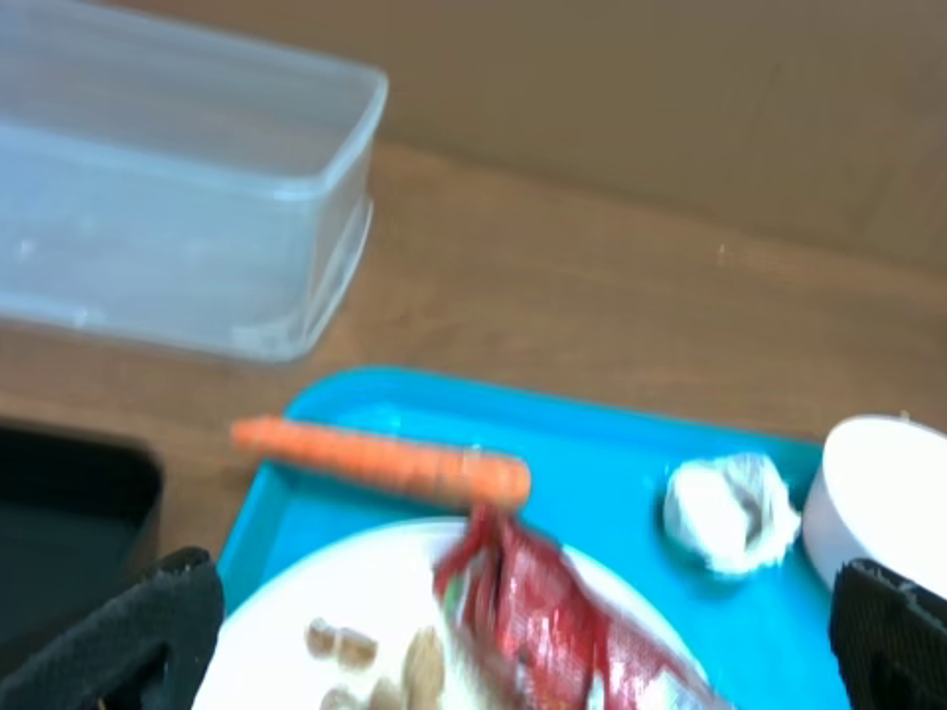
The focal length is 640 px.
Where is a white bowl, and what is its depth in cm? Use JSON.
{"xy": [914, 505], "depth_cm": 32.0}
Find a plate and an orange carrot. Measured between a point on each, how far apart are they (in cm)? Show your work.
Plate: at (358, 584), depth ≈ 24.2 cm
Orange carrot: at (444, 474), depth ≈ 27.0 cm
Difference in the image plane ≈ 4.7 cm
Depth difference = 27.0 - 24.2 = 2.8 cm
Distance = sqrt(difference in the image plane^2 + depth difference^2) = sqrt(4.7^2 + 2.8^2) = 5.5 cm
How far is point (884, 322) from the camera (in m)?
0.536
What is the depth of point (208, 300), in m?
0.323
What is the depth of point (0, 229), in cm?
29.9
